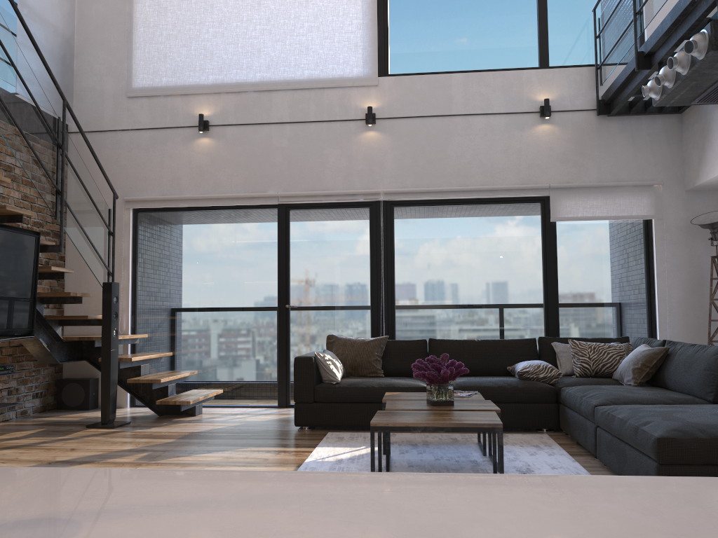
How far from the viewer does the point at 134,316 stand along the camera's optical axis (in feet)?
21.0

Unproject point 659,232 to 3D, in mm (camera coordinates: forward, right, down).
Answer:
(5875, 2839, -432)

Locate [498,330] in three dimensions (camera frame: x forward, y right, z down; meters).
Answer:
(6.05, 1.35, 0.50)

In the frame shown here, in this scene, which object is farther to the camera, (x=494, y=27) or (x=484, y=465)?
(x=494, y=27)

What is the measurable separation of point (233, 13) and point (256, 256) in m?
2.54

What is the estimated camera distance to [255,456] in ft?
13.1

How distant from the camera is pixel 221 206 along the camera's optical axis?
6377mm

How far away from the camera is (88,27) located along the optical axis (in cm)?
660

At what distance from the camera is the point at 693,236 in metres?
5.84

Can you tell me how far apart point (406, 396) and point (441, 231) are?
2459 millimetres

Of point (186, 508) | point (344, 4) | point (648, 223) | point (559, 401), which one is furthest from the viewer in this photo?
point (344, 4)

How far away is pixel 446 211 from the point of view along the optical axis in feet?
20.3

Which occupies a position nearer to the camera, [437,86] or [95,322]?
[95,322]

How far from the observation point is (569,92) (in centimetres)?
605

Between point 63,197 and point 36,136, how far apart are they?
474 mm

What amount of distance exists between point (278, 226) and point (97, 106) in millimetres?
2321

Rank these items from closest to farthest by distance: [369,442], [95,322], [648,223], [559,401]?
[369,442], [559,401], [95,322], [648,223]

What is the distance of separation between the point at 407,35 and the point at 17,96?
3.72 m

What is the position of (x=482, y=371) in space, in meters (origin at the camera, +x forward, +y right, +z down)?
(5.41, 1.08, 0.81)

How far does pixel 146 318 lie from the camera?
6.40 meters

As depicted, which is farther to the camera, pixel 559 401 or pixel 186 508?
pixel 559 401

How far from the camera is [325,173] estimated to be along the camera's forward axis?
624 centimetres

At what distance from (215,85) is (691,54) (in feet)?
14.3
